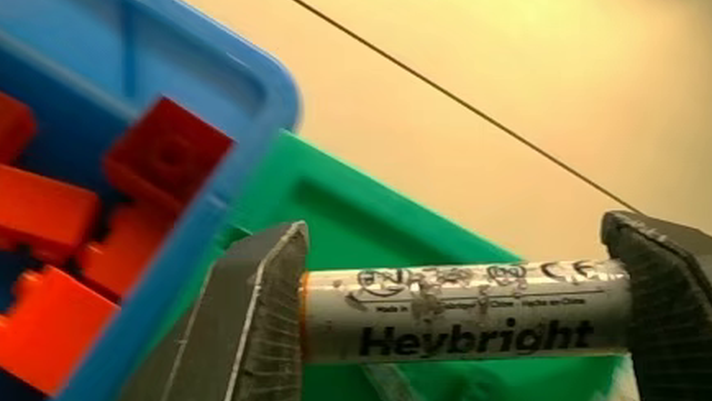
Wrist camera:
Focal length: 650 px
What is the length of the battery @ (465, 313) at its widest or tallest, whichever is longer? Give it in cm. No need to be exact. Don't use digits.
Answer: five centimetres
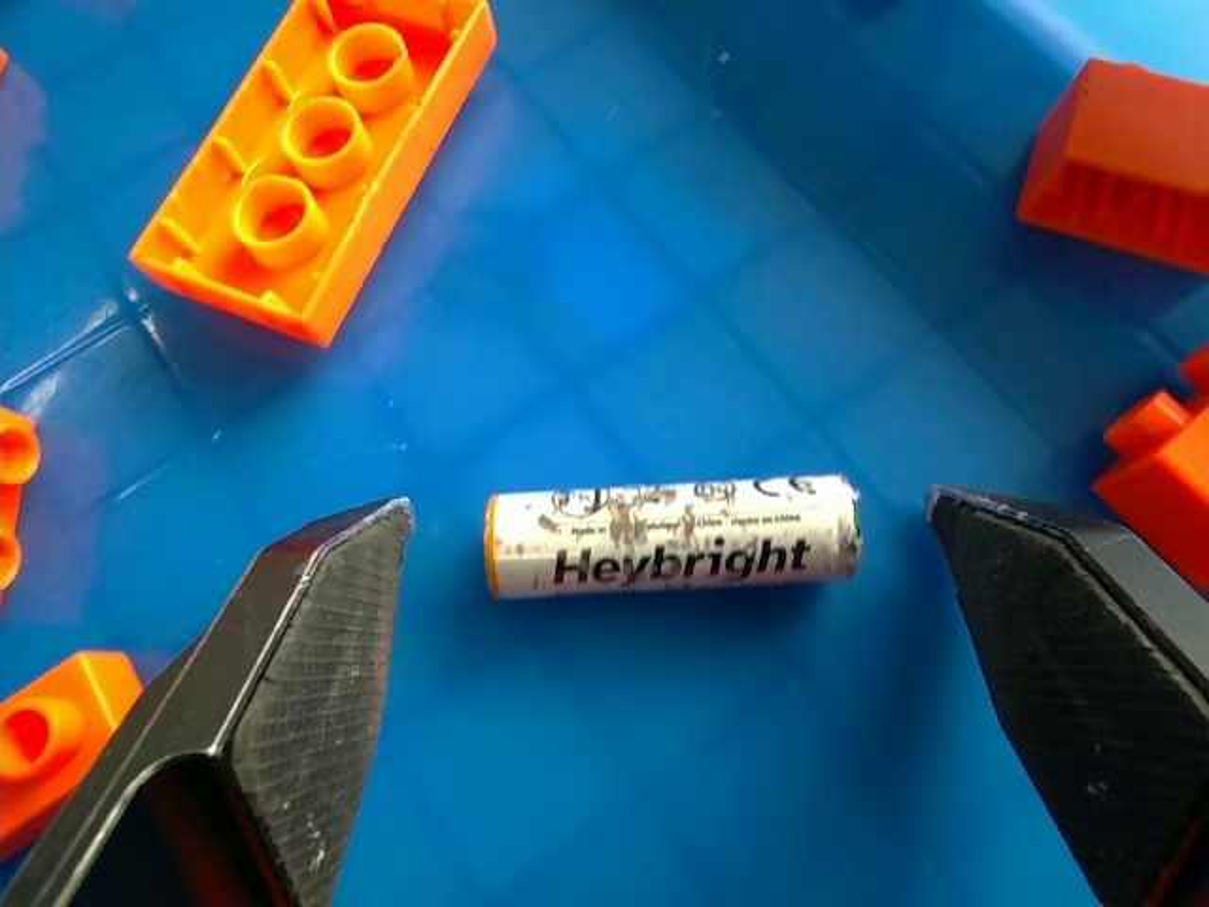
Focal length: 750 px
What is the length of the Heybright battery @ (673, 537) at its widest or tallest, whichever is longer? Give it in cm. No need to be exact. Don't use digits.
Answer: five centimetres
